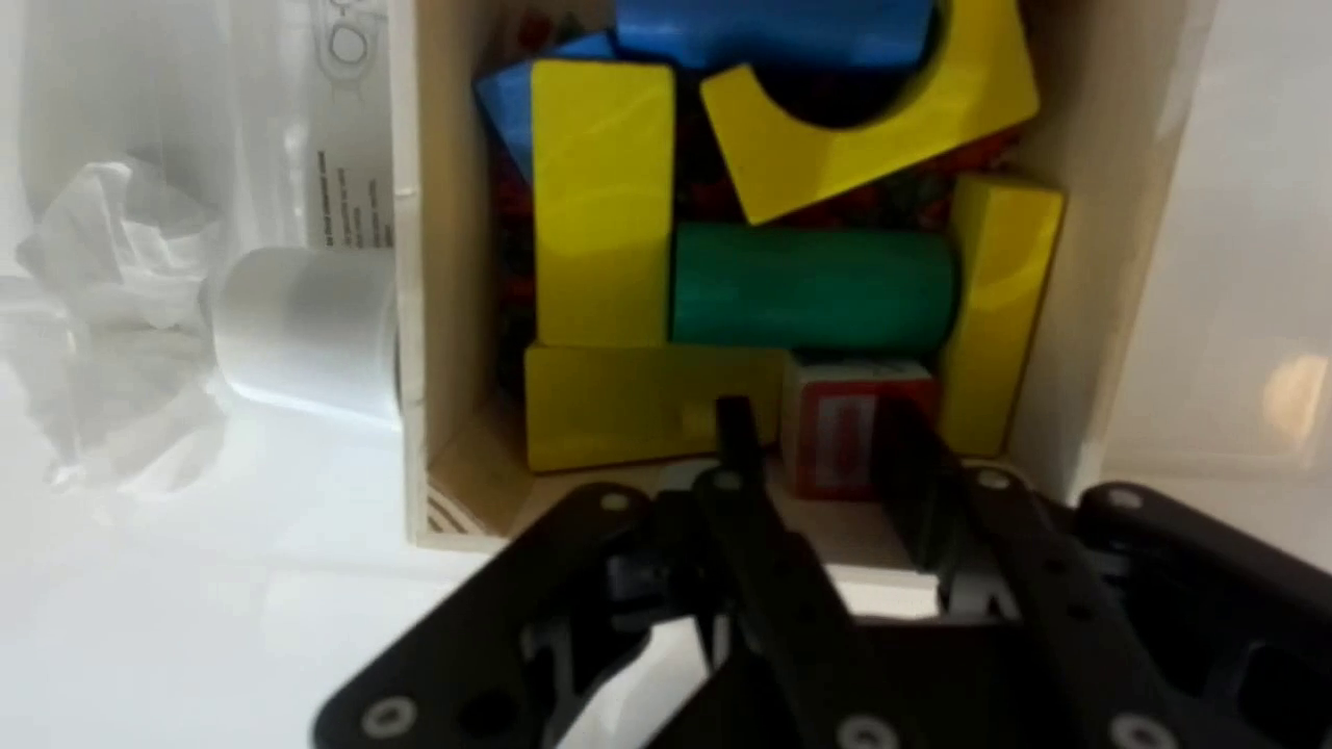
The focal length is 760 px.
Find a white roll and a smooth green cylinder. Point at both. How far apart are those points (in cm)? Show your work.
White roll: pixel (307, 300), depth ≈ 17.1 cm
Smooth green cylinder: pixel (848, 289), depth ≈ 16.2 cm
Gap across the image ≈ 11.9 cm
Depth gap = 17.1 - 16.2 = 0.9 cm
Total distance = √(gap across the image² + depth gap²) = √(11.9² + 0.9²) = 11.9 cm
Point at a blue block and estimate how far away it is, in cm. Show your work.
Location: (825, 34)
Opposite edges: (616, 35), (926, 35)
Size in pixels = 926 - 616 = 310 px
Real size ≈ 5.9 cm
Distance from the camera = focal length × real size / size in pixels = 760 × 5.9 / 310 = 14.5 cm
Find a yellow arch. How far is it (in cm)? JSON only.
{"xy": [797, 162], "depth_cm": 15.0}
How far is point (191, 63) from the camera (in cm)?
19.8
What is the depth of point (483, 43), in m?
0.163
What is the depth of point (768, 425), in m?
0.176
